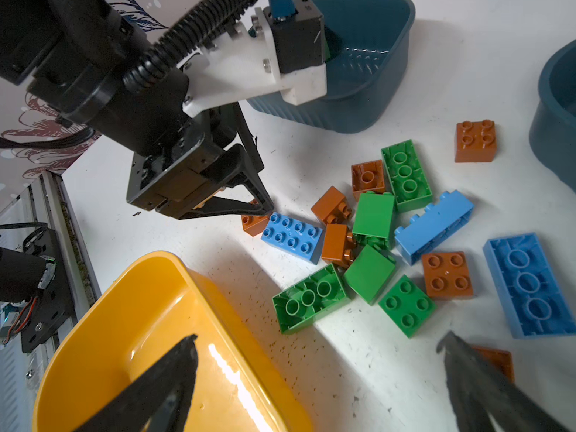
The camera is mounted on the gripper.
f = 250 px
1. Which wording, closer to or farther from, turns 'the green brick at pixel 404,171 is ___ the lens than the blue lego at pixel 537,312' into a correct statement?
farther from
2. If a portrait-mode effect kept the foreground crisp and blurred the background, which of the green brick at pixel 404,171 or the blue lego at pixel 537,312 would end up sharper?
the blue lego
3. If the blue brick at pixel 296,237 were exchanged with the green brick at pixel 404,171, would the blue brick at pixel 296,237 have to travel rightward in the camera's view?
yes
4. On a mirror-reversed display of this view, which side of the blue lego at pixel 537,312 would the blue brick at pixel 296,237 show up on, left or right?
right
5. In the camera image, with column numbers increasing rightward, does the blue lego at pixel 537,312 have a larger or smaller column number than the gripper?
larger
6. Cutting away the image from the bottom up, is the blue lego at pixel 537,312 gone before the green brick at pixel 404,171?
yes
